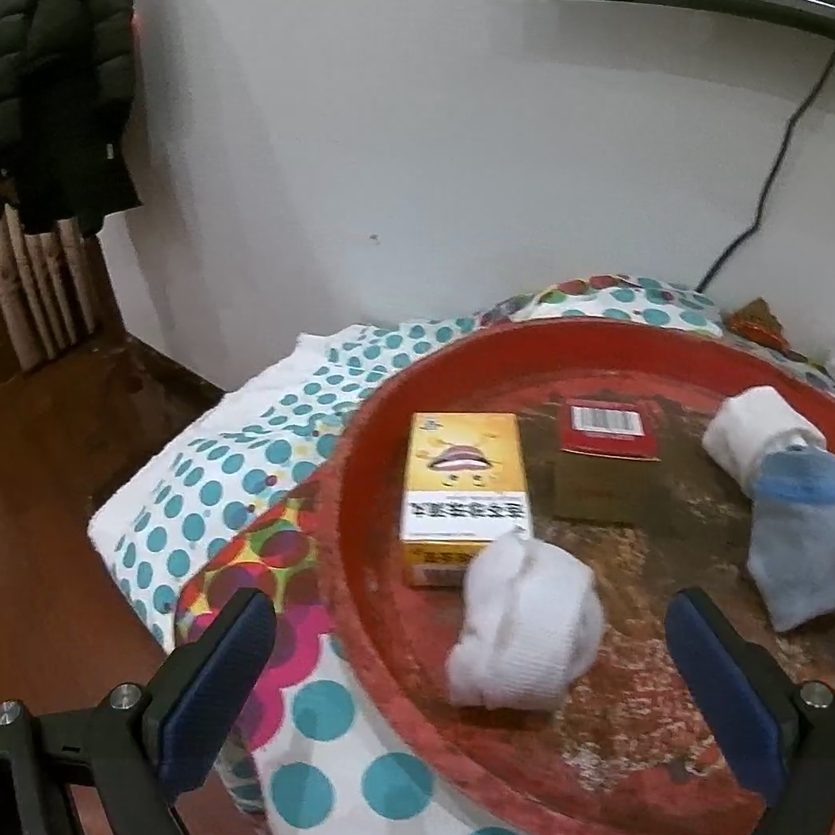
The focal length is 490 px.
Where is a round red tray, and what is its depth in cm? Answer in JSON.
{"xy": [620, 775], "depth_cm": 13.6}
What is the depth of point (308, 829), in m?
0.120
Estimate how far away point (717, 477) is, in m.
0.256
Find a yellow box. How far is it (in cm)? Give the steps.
Position in the image: (465, 492)
Edges: (403, 499), (528, 499)
Apparent size = 528 − 403 = 125 px
Physical size ≈ 5.1 cm
Depth = focal length × physical size ÷ apparent size = 490 × 5.1 ÷ 125 = 20.0 cm
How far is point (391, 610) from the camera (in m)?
0.191
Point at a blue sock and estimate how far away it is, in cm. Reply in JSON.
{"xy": [805, 564], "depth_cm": 16.4}
